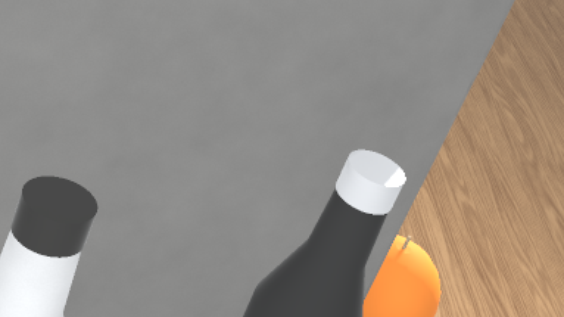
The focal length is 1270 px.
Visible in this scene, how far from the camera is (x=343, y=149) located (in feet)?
2.370

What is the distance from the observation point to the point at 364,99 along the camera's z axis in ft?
2.313

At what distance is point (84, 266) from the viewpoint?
2.302 ft

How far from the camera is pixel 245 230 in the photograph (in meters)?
0.732

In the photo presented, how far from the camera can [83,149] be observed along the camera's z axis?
0.653 meters

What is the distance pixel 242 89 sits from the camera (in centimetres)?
66.8

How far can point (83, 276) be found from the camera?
706 millimetres

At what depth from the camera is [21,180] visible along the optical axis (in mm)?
650
